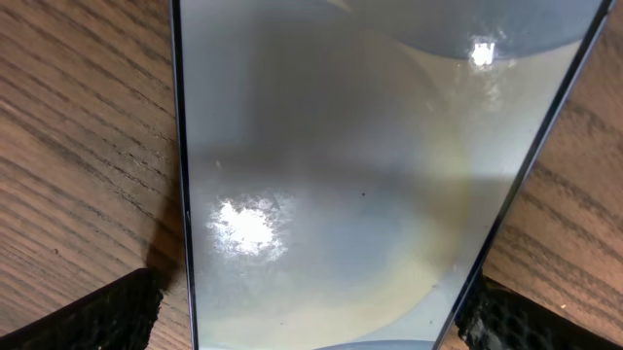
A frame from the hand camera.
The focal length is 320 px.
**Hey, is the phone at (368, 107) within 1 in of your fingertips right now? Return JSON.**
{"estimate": false}

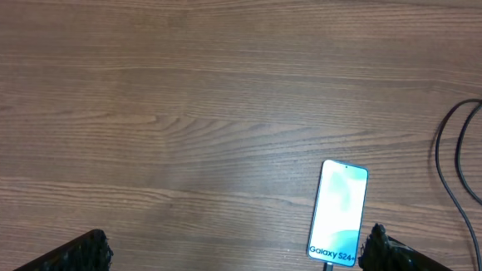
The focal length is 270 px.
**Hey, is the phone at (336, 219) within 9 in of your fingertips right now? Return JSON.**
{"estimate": false}

